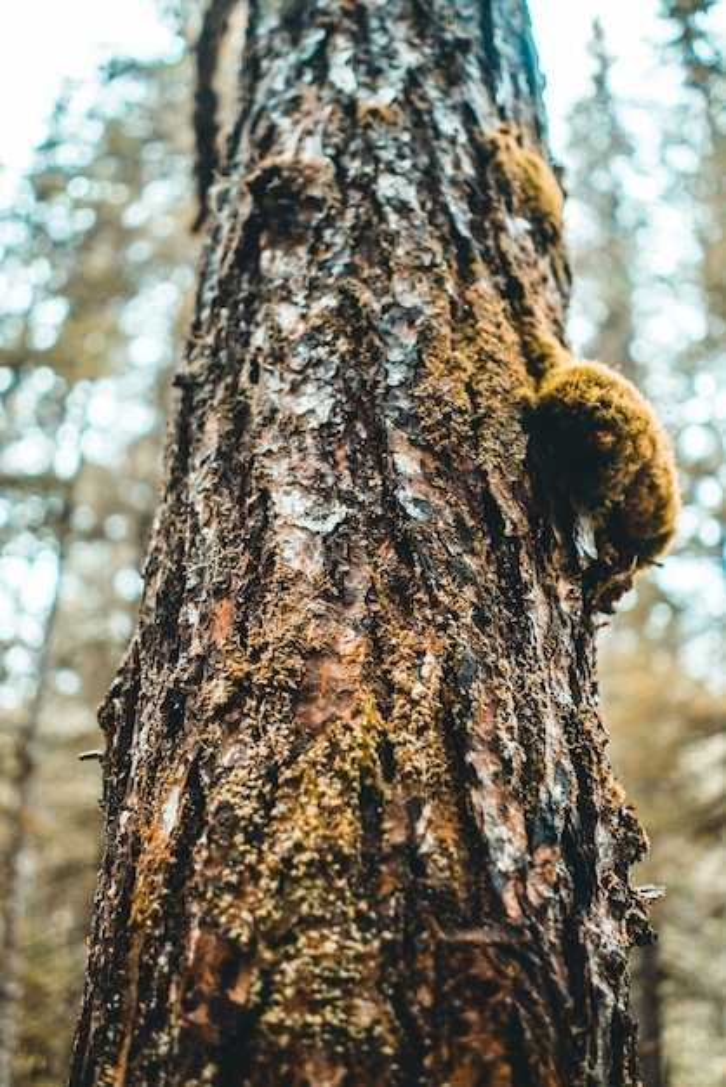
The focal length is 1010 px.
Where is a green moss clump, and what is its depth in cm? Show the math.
Position in the image: (608, 459)
Edges: (561, 349), (653, 561)
Size in pixels = √((653 − 561)² + (561 − 349)²) = 231 px
Physical size ≈ 16.0 cm
Distance = focal length × physical size ÷ size in pixels = 1010 × 16.0 ÷ 231 = 70.0 cm
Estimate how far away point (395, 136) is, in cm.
77.3
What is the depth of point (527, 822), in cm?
56.2
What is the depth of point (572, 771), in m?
0.599
